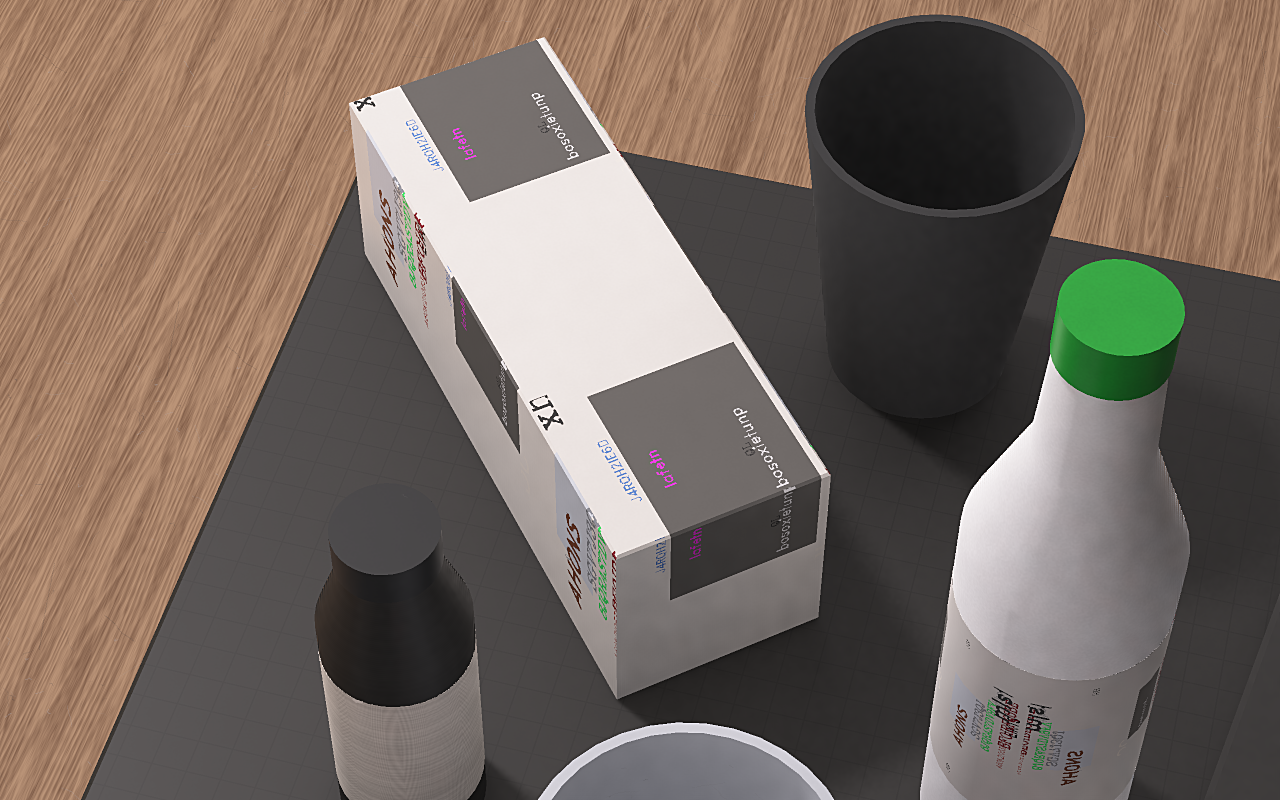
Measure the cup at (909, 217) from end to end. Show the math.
Real size ≈ 13.1 cm
Endpoints: (849, 391), (978, 20)
Size in pixels = √((978 - 849)² + (391 - 20)²) = 393 px
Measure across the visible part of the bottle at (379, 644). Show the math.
Real size ≈ 4.3 cm
Endpoints: (319, 650), (475, 637)
Size in pixels = √((475 - 319)² + (650 - 637)²) = 157 px
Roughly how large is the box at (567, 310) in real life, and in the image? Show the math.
Real size ≈ 21.3 cm
Endpoints: (434, 75), (755, 642)
Size in pixels = √((755 - 434)² + (642 - 75)²) = 652 px
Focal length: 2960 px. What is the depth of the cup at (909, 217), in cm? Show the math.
Depth = focal length × real size / size in pixels = 2960 × 13.1 / 393 = 98.7 cm
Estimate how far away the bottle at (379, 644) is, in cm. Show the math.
Depth = focal length × real size / size in pixels = 2960 × 4.3 / 157 = 81.1 cm
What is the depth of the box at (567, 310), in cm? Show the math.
Depth = focal length × real size / size in pixels = 2960 × 21.3 / 652 = 96.7 cm
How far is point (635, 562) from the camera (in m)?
0.853
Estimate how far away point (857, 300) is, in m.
0.931
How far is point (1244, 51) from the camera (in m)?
2.025
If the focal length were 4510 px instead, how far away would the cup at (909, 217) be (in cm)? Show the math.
Depth = focal length × real size / size in pixels = 4510 × 13.1 / 393 = 150.3 cm
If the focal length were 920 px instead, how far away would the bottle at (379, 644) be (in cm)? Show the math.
Depth = focal length × real size / size in pixels = 920 × 4.3 / 157 = 25.2 cm
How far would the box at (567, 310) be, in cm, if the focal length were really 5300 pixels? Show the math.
Depth = focal length × real size / size in pixels = 5300 × 21.3 / 652 = 173.1 cm
